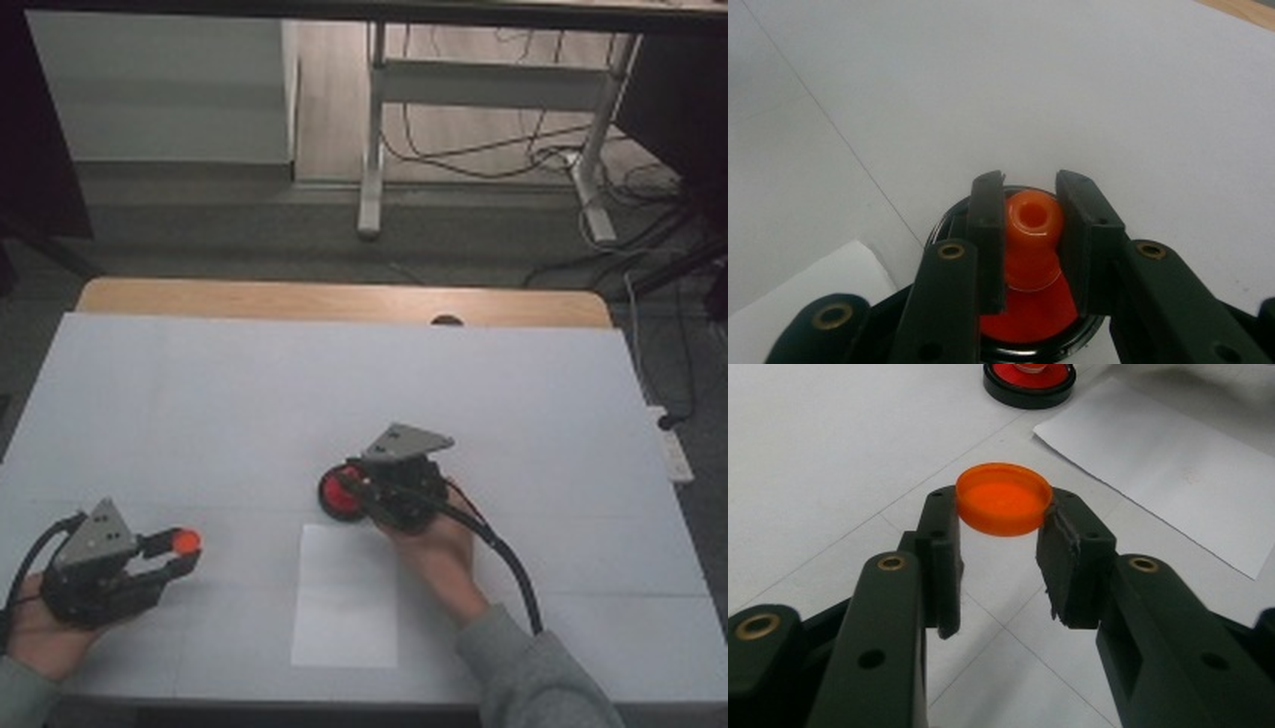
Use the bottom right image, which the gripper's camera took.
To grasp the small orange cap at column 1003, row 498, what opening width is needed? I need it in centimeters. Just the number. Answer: 3.1
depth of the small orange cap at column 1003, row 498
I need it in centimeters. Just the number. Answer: 11.0
